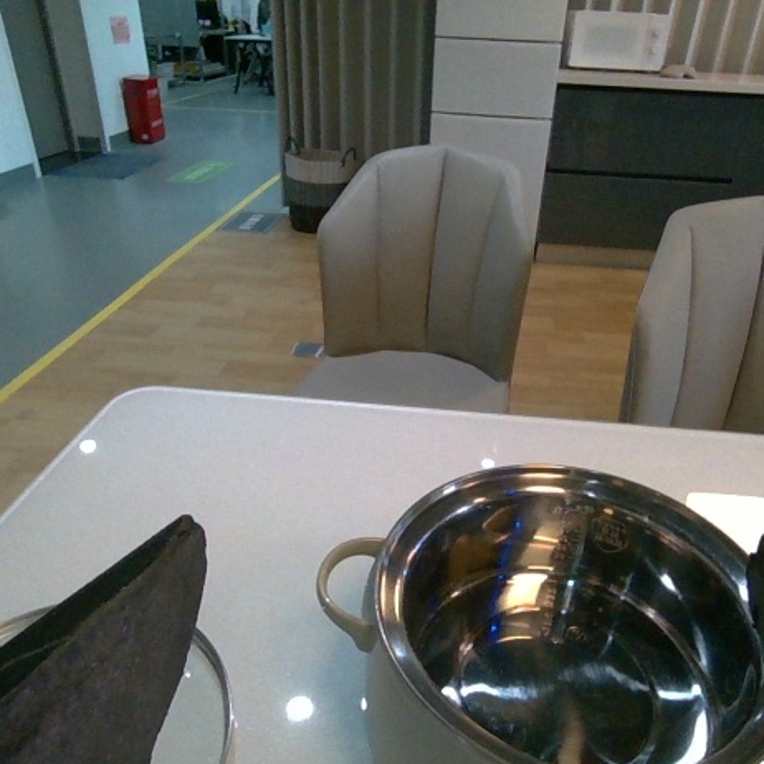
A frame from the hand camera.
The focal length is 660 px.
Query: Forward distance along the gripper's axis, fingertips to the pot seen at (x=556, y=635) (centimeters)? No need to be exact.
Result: 24
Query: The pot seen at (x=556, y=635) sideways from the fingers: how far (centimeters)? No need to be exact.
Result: right by 9
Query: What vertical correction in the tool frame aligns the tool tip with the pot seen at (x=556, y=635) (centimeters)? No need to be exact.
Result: down by 30
